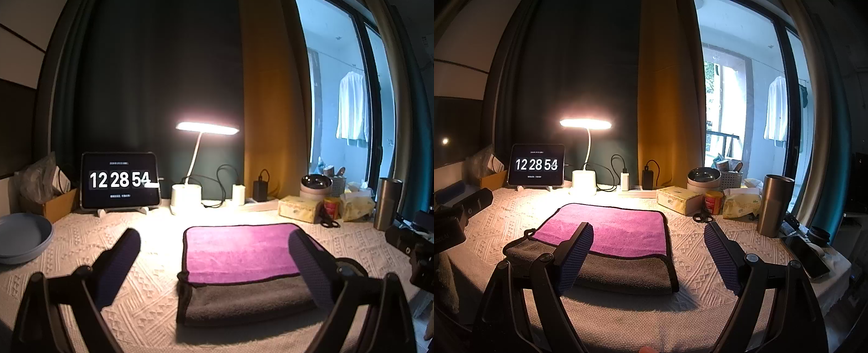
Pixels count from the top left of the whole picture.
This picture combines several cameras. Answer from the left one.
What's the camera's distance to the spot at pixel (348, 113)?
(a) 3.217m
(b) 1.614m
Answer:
b
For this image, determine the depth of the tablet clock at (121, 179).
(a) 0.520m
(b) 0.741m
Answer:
a
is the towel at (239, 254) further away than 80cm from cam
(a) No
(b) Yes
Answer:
a
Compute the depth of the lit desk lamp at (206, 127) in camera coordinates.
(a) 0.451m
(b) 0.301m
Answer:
a
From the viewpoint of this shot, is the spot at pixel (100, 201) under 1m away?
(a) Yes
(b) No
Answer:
a
